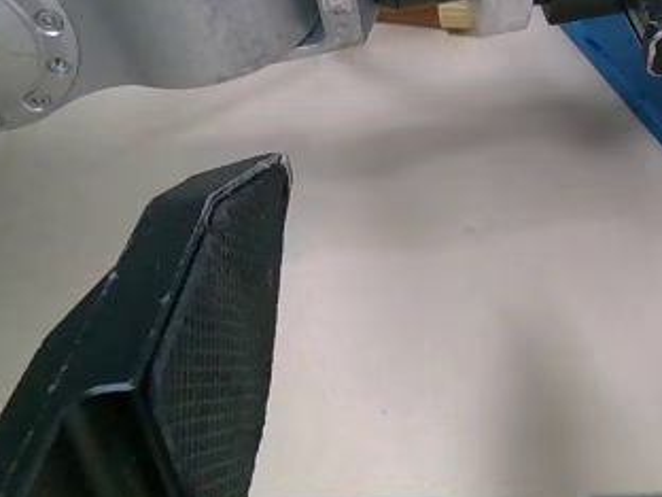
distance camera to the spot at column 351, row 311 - 221 millimetres
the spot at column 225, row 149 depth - 276 millimetres
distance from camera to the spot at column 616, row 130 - 271 millimetres
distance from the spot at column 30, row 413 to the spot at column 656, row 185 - 223 millimetres
